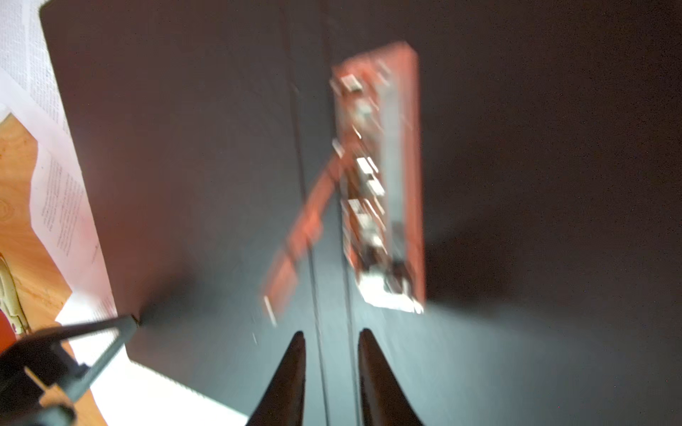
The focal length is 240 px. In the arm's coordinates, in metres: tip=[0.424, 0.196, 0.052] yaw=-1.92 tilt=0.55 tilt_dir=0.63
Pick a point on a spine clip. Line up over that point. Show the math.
Spine clip: at (384, 176)
Where the gripper would land: (357, 302)
Gap right in the picture ≈ 0.011 m
Gap up in the picture ≈ 0.060 m
Picture right, in the arm's axes = (cos(yaw), sin(yaw)) = (cos(-1.92), sin(-1.92)) = (-0.342, -0.940)
Picture up, in the arm's axes = (-sin(yaw), cos(yaw)) = (0.940, -0.342)
Move = gap right × picture right + gap up × picture up = 0.011 × (-0.342, -0.940) + 0.060 × (0.940, -0.342) = (0.053, -0.031) m
Target = tip + move = (0.424, 0.196) + (0.053, -0.031) = (0.477, 0.165) m
Distance to move = √(0.053² + (-0.031)²) = 0.061 m
Lined up to begin with (within 0.02 m)? 0.061 ≥ 0.02, so no
